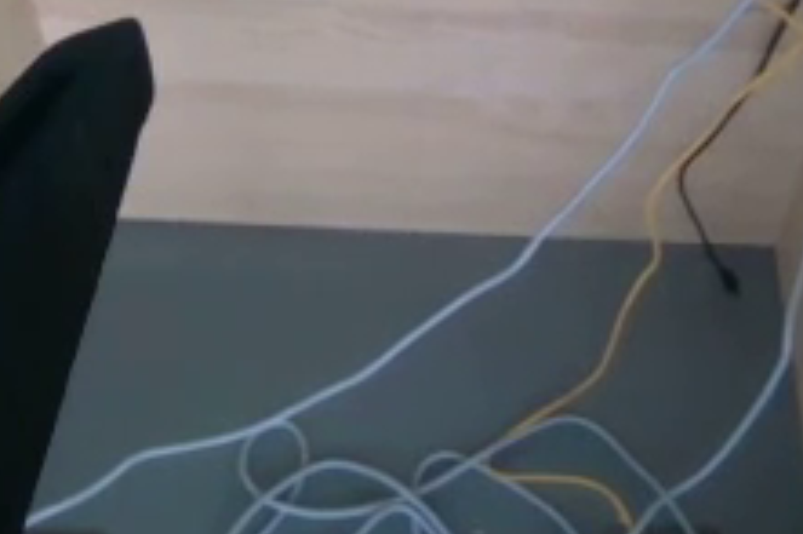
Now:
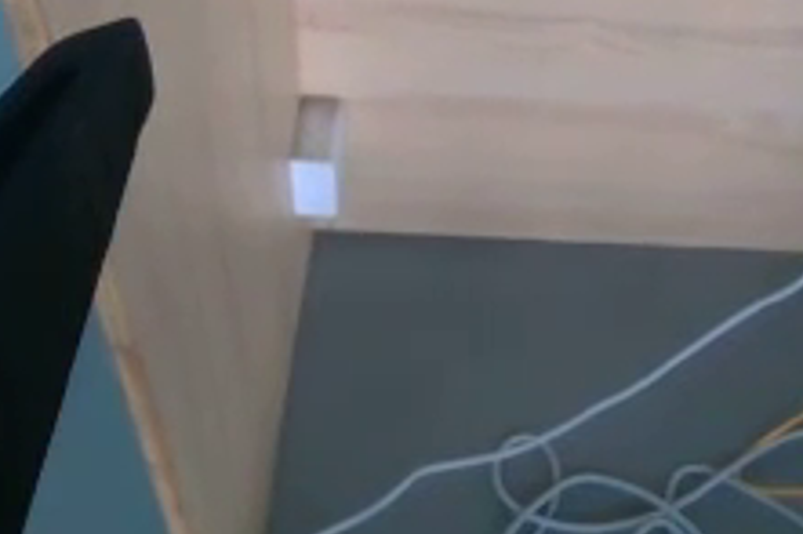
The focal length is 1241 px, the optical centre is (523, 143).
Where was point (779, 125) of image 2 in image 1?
[539, 110]
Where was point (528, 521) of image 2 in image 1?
[266, 506]
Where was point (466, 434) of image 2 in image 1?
[220, 416]
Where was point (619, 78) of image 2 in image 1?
[367, 62]
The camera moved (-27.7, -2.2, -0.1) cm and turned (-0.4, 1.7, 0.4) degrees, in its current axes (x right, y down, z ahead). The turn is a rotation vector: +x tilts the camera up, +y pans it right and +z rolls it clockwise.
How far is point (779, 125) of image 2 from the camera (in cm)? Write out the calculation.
Same point in image 1: (539, 110)
Lens distortion: small
With the camera's turn undone = (539, 110) rotated by (0.4, -1.7, -0.4) degrees = (502, 101)
Shift in x = 502 - 779 = -277 px
Pixels from centre = 502 - 523 = -21 px
Depth = (focal length × move right - pixels from centre × move ahead) / shift = (1241 × (-27.7) - (-21) × (-0.1)) / (-277) = (-34375.7 - 2.1) / (-277) = -34377.8 / (-277) = 124.1 cm
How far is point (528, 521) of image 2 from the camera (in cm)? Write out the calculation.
Same point in image 1: (266, 506)
Lens distortion: small
With the camera's turn undone = (266, 506) rotated by (0.4, -1.7, -0.4) degrees = (230, 501)
Shift in x = 230 - 528 = -298 px
Pixels from centre = 230 - 523 = -293 px
Depth = (focal length × move right - pixels from centre × move ahead) / shift = (1241 × (-27.7) - (-293) × (-0.1)) / (-298) = (-34375.7 - 29.3) / (-298) = -34405 / (-298) = 115.5 cm
